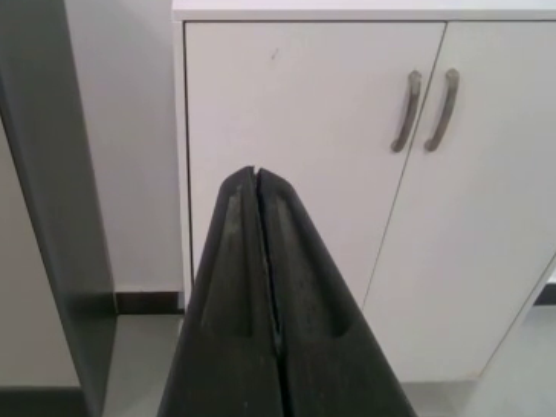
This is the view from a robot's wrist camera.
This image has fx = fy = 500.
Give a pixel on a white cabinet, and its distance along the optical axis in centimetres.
416,155, 54.7 cm

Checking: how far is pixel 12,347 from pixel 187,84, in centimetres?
48.7 cm.

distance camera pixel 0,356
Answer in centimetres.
68.4 cm.

